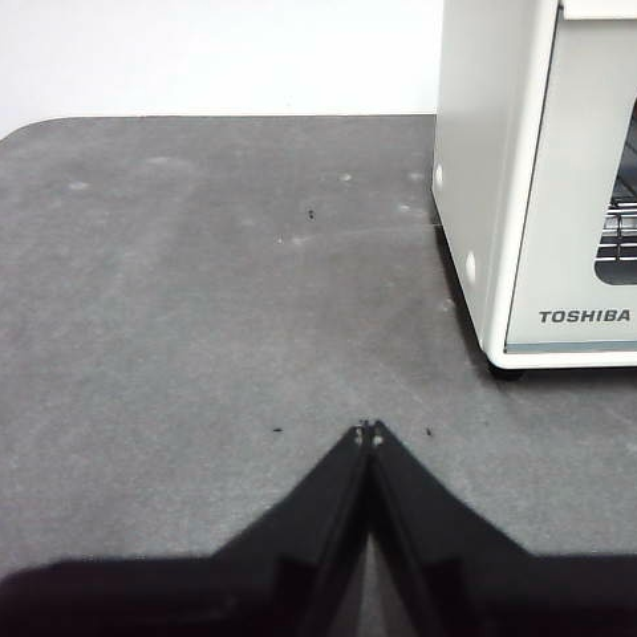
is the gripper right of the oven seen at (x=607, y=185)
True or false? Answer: false
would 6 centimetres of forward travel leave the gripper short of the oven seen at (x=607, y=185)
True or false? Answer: true
